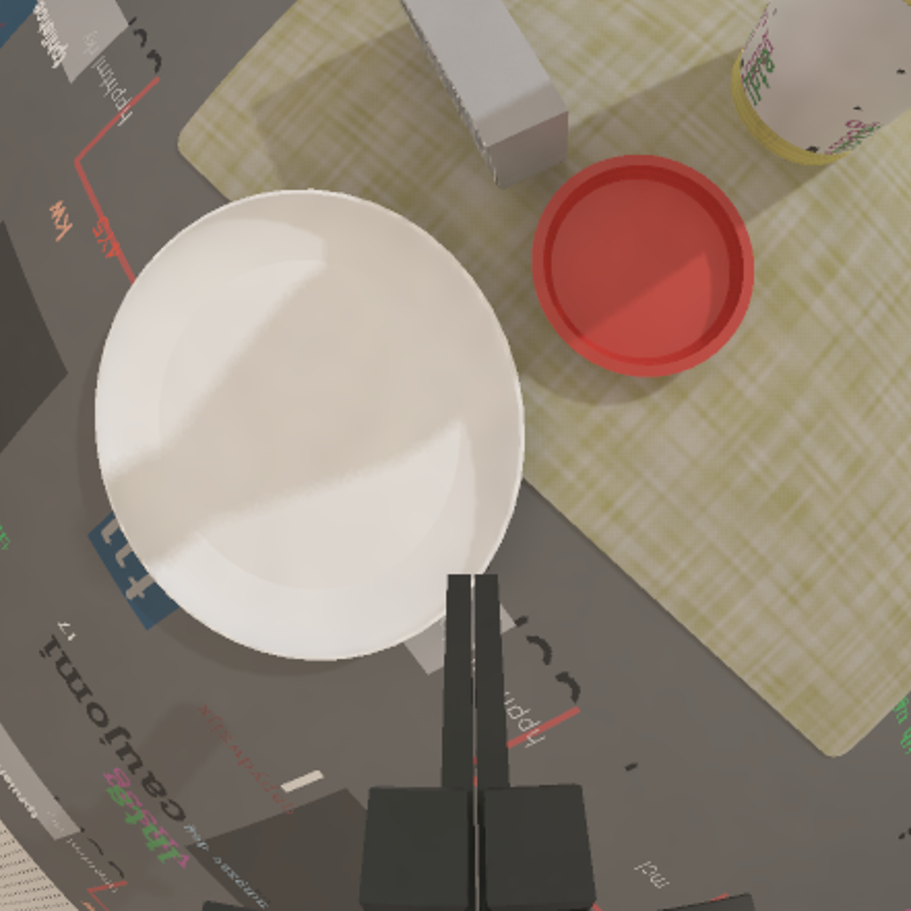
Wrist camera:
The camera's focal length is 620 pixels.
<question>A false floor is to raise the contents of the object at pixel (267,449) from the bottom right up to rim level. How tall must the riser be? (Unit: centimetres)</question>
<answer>around 1.6 centimetres</answer>
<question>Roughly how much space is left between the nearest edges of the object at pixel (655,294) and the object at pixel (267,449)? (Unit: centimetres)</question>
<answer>around 1.6 centimetres</answer>
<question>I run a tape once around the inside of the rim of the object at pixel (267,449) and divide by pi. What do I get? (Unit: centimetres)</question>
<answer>around 18.2 centimetres</answer>
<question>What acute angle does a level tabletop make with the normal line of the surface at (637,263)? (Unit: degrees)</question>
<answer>around 90°</answer>
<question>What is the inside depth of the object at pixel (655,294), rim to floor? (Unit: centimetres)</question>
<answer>around 0.9 centimetres</answer>
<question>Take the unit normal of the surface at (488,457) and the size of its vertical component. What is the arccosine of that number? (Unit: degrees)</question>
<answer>around 24°</answer>
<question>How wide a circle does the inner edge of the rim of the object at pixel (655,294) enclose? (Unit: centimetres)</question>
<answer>around 7.3 centimetres</answer>
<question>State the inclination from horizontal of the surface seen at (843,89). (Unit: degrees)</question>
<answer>around 90°</answer>
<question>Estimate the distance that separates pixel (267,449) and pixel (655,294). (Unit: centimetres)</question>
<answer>around 16.4 centimetres</answer>
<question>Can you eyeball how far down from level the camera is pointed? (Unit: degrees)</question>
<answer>around 78°</answer>
